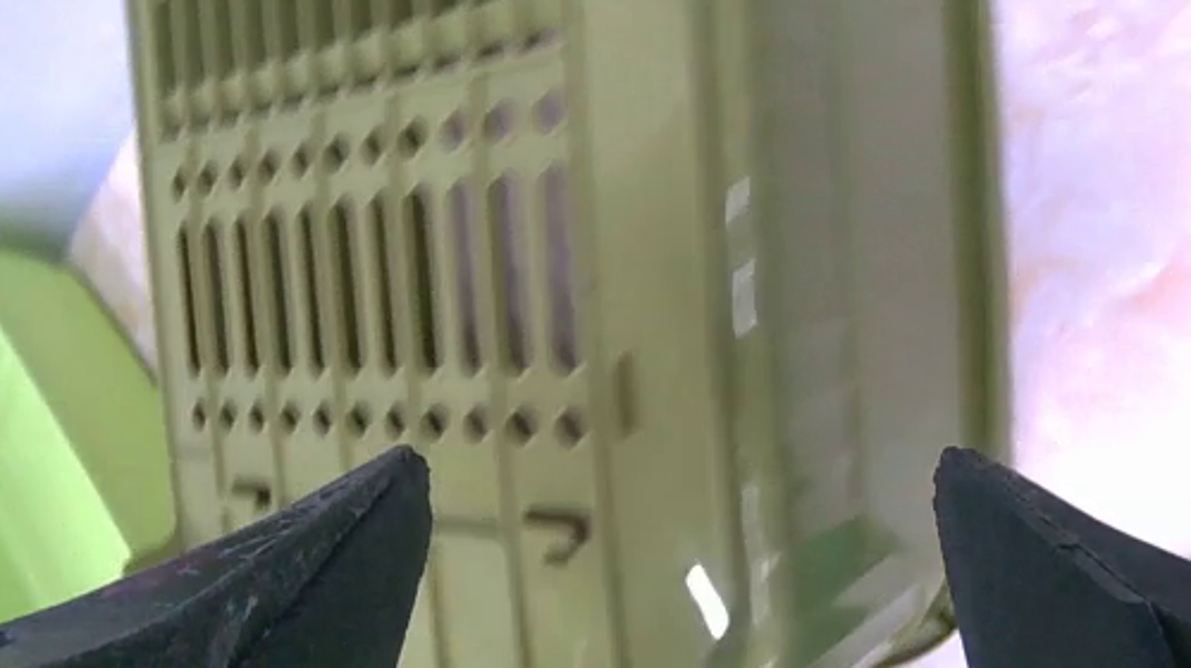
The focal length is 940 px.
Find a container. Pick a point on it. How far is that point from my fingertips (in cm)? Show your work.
Where the fingertips would meet: at (687, 464), depth ≈ 14.9 cm
Container: at (564, 79), depth ≈ 22.4 cm
Ahead = object depth - fingertip depth = 22.4 - 14.9 = 7.5 cm
Right of the fingertips ≈ -3.1 cm
Down from the fingertips ≈ -8.2 cm
Straight-line distance = √(ahead² + right² + down²) = √(7.5² + (-3.1)² + (-8.2)²) = 11.5 cm
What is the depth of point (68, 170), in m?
0.591
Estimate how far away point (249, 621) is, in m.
0.088
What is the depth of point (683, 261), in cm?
21.0
